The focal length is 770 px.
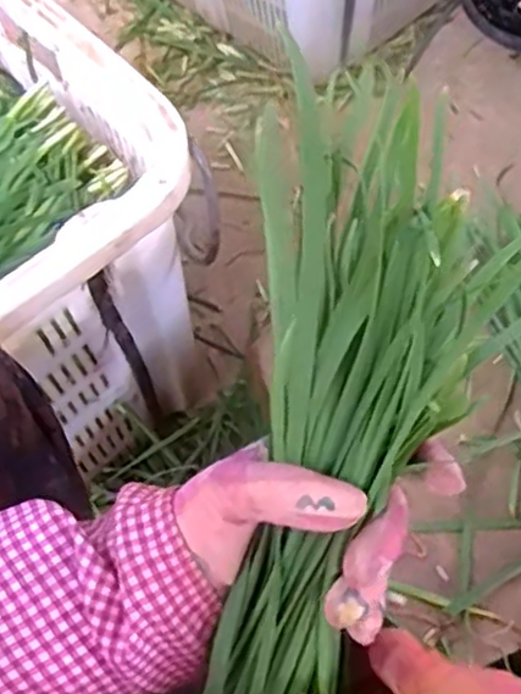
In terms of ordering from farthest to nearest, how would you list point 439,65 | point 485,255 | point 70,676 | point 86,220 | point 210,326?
1. point 439,65
2. point 210,326
3. point 485,255
4. point 86,220
5. point 70,676

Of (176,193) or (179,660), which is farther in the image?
(176,193)

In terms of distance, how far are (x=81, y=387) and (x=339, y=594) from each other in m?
0.362

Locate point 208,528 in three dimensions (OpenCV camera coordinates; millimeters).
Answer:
(-21, 74, 309)

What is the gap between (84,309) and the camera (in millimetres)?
550

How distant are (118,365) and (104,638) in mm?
337

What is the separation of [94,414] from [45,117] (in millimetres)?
235

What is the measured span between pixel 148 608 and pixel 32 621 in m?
0.051

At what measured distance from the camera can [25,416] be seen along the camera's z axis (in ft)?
1.290

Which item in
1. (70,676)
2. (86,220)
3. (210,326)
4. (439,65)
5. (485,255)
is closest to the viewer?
(70,676)

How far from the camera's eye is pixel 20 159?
1.914ft

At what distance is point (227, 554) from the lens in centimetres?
31.9

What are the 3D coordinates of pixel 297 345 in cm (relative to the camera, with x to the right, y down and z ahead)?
(1.5, 0.0, 30.5)

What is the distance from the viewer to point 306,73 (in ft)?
3.393

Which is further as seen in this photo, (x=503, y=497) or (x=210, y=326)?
(x=210, y=326)

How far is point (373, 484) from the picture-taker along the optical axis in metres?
0.295

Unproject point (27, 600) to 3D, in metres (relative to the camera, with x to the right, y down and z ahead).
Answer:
(-0.098, 0.107, 0.324)

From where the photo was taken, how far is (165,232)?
0.571 meters

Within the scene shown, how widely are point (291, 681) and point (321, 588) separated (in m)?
0.041

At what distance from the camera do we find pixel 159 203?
505 mm

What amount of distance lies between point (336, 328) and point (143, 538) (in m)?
0.119

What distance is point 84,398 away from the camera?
2.055ft

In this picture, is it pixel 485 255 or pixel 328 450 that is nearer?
pixel 328 450
